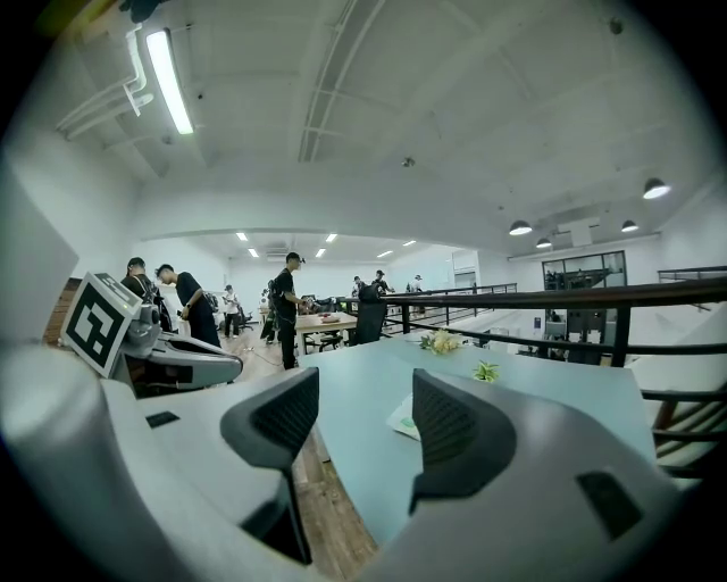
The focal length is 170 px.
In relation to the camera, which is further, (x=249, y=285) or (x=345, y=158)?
(x=249, y=285)

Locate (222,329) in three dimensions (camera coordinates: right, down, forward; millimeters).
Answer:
(-4898, 1450, 4758)

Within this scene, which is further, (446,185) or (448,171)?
(446,185)

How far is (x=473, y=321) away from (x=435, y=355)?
4.307 metres

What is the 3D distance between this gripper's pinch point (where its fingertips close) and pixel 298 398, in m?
0.042

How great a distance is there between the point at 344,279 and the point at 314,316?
10.964ft

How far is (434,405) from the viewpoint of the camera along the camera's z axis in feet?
0.235

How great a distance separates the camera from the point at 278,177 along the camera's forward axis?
231.8 centimetres

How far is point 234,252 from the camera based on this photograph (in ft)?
17.290

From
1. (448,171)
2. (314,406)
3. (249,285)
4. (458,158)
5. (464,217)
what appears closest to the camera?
(314,406)

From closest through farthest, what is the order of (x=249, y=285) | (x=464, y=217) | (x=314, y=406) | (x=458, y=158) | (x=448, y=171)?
(x=314, y=406)
(x=458, y=158)
(x=448, y=171)
(x=464, y=217)
(x=249, y=285)

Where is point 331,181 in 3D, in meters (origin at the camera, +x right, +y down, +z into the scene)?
(-0.595, -1.821, 2.661)

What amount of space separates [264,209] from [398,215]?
2.388 metres

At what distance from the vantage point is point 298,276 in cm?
563.8

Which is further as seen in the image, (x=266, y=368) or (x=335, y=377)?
(x=266, y=368)

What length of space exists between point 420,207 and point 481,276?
3042mm

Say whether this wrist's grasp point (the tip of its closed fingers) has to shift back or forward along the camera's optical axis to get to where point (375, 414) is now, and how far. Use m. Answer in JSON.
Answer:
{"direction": "forward", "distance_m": 0.276}

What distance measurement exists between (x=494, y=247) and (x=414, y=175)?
357.1 cm

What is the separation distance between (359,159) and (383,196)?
818 millimetres

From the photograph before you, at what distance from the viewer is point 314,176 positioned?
2543 mm

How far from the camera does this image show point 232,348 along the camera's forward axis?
10.699 ft

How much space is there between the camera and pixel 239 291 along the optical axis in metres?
5.266

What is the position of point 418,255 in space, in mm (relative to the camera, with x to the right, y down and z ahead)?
(1750, -1040, 5469)

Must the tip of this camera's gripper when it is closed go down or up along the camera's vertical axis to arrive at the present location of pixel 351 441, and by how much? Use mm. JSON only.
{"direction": "down", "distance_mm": 277}

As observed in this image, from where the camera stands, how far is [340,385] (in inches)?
21.29

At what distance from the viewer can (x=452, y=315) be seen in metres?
4.399

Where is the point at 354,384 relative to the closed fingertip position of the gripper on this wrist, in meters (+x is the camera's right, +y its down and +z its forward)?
(-0.030, 0.288, 0.440)
